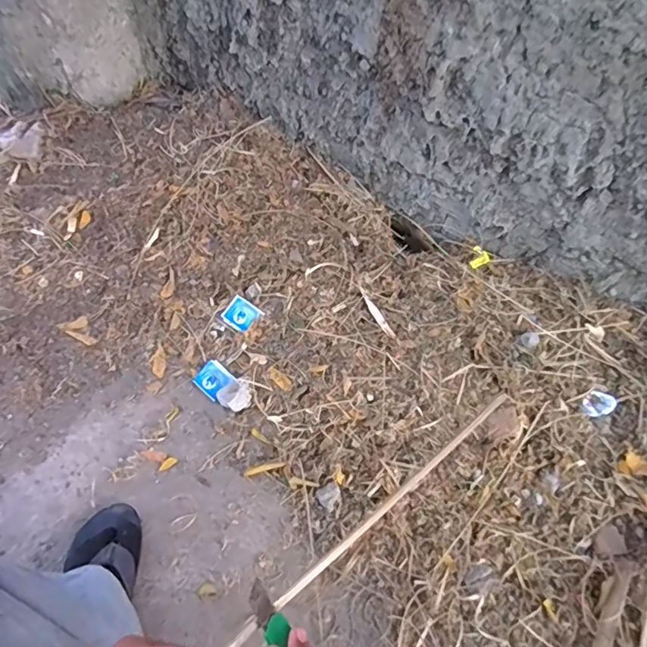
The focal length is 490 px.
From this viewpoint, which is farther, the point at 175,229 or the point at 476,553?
the point at 175,229

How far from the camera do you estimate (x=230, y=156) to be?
1103 mm

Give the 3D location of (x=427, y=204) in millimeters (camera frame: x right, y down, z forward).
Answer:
(223, -254, 1060)

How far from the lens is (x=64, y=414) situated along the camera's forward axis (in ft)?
2.891

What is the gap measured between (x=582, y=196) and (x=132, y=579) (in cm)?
93.0

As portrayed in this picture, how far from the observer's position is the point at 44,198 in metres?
1.074

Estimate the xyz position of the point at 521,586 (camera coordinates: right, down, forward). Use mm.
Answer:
(294, 391, 735)

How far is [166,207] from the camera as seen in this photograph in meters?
1.060

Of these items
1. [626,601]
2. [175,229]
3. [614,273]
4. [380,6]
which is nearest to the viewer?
[626,601]

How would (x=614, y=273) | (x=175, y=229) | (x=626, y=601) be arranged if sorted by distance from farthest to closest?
1. (x=175, y=229)
2. (x=614, y=273)
3. (x=626, y=601)

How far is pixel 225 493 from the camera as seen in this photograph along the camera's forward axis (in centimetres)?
81.4

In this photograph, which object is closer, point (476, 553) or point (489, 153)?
point (476, 553)

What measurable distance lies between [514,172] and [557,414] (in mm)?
435

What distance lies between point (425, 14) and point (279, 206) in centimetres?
45.7

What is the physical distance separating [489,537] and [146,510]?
543 mm

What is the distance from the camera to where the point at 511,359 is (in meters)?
0.909

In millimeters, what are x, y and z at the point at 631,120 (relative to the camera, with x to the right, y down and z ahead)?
(460, -303, 739)

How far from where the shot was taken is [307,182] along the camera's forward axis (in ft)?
3.632

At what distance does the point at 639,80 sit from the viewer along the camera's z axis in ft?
2.308

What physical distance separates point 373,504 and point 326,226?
1.893ft

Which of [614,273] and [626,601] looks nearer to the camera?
[626,601]

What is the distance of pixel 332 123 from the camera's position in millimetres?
1050

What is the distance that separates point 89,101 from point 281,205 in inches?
20.11
